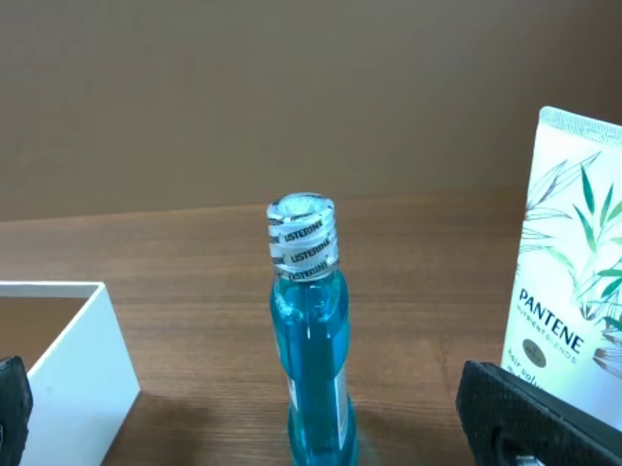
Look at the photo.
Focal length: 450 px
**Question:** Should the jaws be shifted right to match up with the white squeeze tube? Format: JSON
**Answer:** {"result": true}

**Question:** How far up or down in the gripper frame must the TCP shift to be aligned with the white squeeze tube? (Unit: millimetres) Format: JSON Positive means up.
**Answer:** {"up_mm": 21}

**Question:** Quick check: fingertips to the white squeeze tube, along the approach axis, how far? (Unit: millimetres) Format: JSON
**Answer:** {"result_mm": 59}

